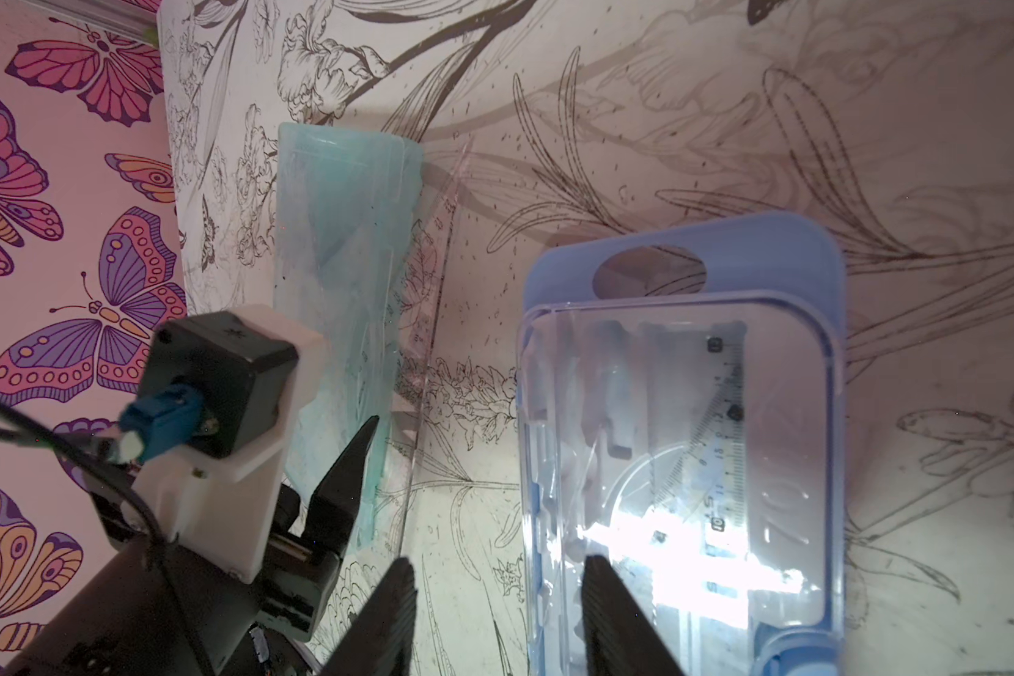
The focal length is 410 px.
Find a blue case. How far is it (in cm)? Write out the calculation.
Position in the image: (680, 396)
Edges: (521, 466), (843, 466)
Size in pixels = 843 - 521 = 322 px
Actual size: about 10.7 cm
Distance from the camera = focal length * actual size / size in pixels = 410 * 10.7 / 322 = 13.6 cm
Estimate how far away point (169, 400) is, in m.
0.126
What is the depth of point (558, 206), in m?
0.173
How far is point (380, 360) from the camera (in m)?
0.272
